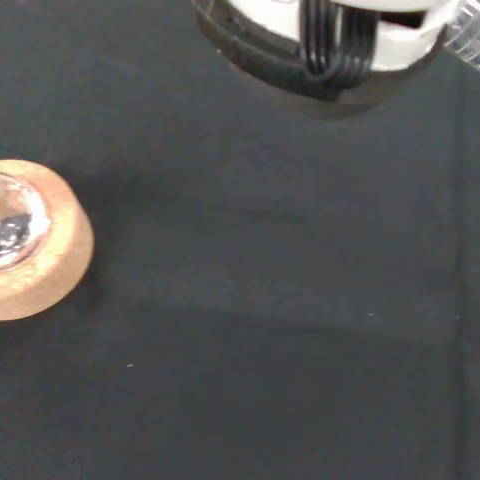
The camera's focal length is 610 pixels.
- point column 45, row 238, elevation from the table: 3.1 centimetres
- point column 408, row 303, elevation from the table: 0.0 centimetres
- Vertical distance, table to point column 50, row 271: 2.8 centimetres
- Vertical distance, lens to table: 30.7 centimetres
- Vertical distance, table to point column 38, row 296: 1.6 centimetres
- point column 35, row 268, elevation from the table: 3.0 centimetres
